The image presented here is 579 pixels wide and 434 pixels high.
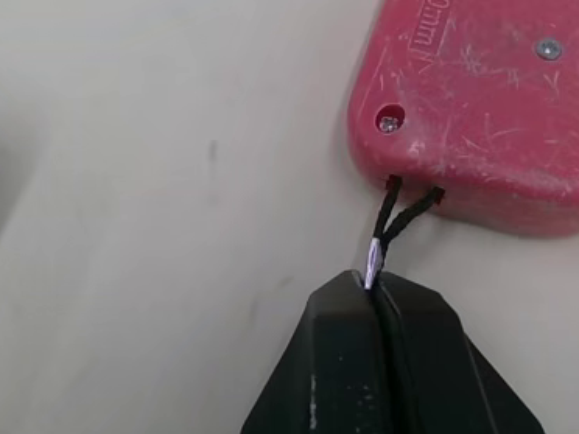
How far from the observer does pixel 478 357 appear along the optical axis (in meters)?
0.076

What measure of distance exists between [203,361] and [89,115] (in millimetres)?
55

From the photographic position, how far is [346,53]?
0.410 feet

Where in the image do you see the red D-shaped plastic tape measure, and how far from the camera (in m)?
(529, 70), 0.100 m

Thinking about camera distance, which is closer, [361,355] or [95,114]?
[361,355]

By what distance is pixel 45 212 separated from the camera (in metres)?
0.114

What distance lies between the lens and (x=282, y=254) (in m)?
0.108

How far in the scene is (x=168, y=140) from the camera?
0.119 metres

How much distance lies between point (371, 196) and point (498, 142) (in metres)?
0.026

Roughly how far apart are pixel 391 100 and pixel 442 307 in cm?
3.6

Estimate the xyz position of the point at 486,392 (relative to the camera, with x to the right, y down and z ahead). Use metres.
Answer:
(0.022, 0.020, 0.067)

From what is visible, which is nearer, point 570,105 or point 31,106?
point 570,105

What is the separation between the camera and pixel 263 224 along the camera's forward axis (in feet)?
0.363

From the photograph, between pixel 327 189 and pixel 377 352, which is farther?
pixel 327 189

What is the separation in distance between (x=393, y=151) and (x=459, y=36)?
2.5 cm

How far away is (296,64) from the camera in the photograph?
0.124 meters

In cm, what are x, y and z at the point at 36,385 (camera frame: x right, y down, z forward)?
(-4.2, 2.8, 10.2)

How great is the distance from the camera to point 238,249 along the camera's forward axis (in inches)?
4.29
